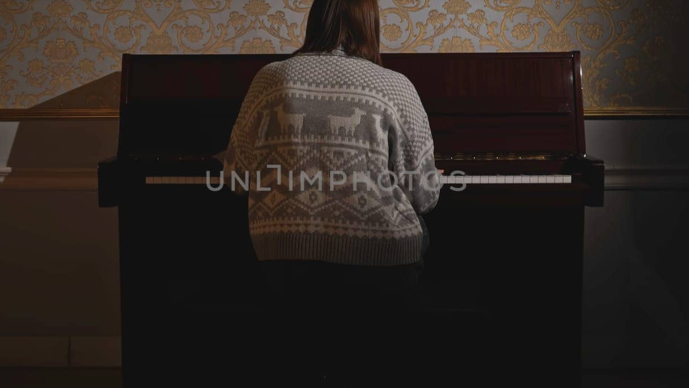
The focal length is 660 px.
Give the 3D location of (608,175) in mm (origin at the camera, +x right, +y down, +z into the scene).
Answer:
(970, -69, 2443)

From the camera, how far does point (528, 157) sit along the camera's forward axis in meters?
1.96

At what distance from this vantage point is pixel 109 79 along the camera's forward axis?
7.86ft

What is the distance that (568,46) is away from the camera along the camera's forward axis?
240cm

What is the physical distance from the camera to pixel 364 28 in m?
1.43

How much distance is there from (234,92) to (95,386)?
1145 mm

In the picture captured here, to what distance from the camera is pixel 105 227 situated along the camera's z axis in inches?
96.6

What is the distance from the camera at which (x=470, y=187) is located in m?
1.82

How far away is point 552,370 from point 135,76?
1.65m

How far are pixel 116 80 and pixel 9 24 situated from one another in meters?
0.43

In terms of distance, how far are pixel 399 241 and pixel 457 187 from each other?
50 centimetres

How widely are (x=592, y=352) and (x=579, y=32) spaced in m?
1.18

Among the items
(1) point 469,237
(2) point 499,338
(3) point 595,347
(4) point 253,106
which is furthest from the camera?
(3) point 595,347

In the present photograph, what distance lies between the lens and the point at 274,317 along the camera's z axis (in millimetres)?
1563

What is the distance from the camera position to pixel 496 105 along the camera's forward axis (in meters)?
2.07

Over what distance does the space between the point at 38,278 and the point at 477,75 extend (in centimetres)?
176

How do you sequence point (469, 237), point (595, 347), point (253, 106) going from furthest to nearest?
point (595, 347) > point (469, 237) > point (253, 106)

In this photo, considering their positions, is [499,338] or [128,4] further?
[128,4]

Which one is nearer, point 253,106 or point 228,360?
point 253,106

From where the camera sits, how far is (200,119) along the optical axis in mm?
2062

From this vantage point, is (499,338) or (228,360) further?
(228,360)

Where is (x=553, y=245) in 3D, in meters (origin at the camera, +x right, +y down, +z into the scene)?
(0.66, 0.16, 2.09)

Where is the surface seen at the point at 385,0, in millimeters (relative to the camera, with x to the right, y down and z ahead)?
(147, -701, 2373)
